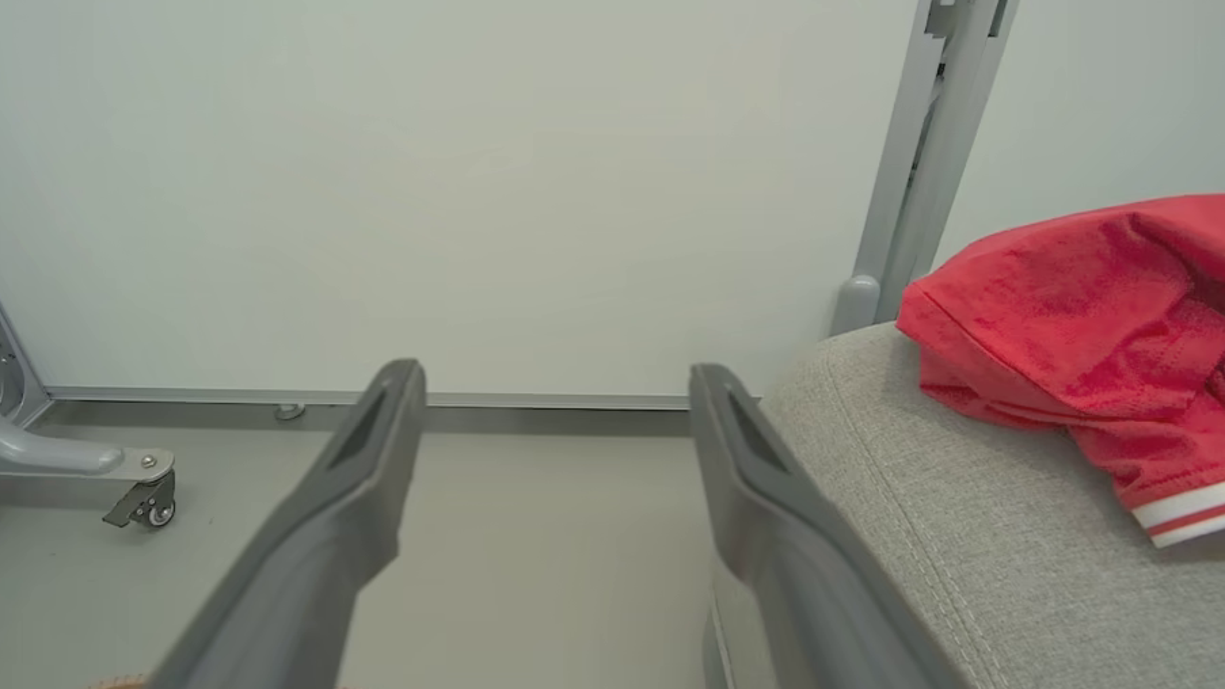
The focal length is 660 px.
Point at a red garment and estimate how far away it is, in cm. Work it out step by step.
Pixel: (1172, 342)
Opposite edges: (1136, 204), (1176, 542)
Size in the image = √((1176 − 1136)² + (542 − 204)²) = 340 px
Actual size ≈ 12.8 cm
Distance = focal length × actual size / size in the image = 660 × 12.8 / 340 = 24.8 cm
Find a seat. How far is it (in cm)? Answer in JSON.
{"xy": [1020, 600], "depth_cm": 24.5}
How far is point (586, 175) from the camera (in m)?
0.639
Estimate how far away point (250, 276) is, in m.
0.717
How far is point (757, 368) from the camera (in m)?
0.744
